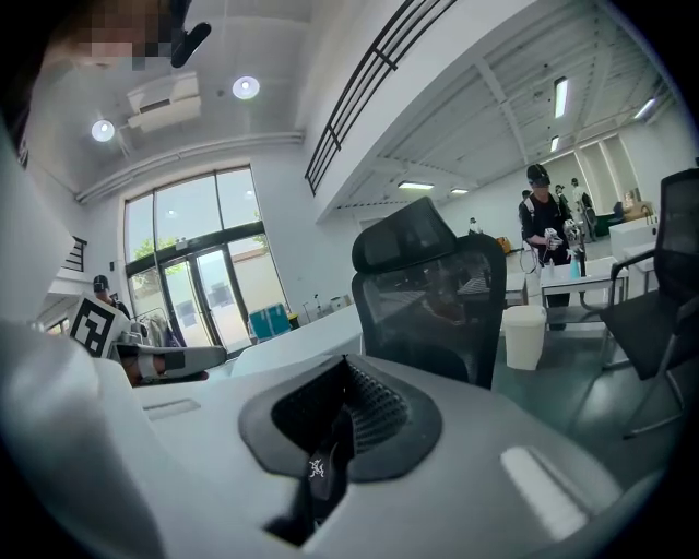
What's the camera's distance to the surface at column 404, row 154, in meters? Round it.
2.53 m
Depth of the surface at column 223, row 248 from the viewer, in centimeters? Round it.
343 cm
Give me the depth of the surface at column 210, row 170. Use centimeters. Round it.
324 cm
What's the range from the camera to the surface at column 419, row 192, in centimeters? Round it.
453 cm
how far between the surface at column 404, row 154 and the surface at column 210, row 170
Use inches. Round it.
187 in
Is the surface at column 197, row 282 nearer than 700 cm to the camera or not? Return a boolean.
true
